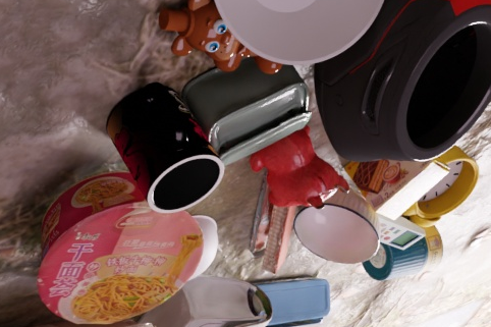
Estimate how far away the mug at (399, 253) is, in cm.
144.4
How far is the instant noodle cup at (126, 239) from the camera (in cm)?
99.7
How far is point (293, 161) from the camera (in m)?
1.029
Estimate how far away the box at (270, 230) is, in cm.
121.9
